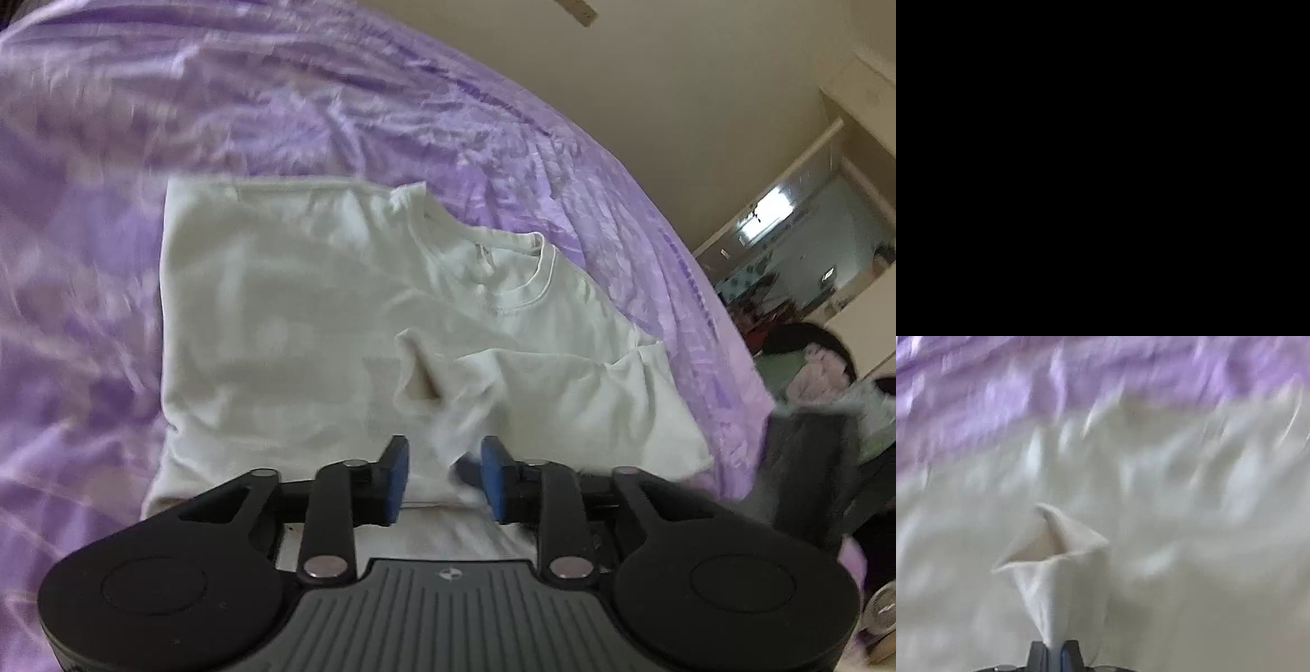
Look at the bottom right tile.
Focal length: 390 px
[request] Give me the range from the camera to the spread shirt near <1246, 518>.
[reply] The estimated depth of the spread shirt near <1246, 518> from the camera is 24.6 cm.
[request] Give me the range from the camera to the spot at pixel <1240, 584>.
[reply] The estimated depth of the spot at pixel <1240, 584> from the camera is 21.6 cm.
[request] Give me the range from the camera to the spot at pixel <1032, 427>.
[reply] The estimated depth of the spot at pixel <1032, 427> from the camera is 35.5 cm.
[request] Give me the range from the camera to the spot at pixel <939, 522>.
[reply] The estimated depth of the spot at pixel <939, 522> from the camera is 28.3 cm.
